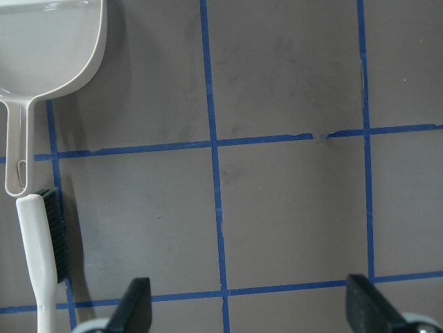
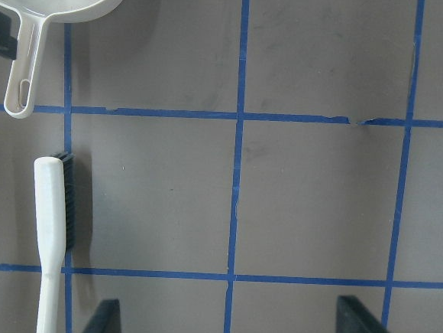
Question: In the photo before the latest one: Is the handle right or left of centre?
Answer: Left

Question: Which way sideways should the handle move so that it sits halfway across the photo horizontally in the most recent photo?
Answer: Right

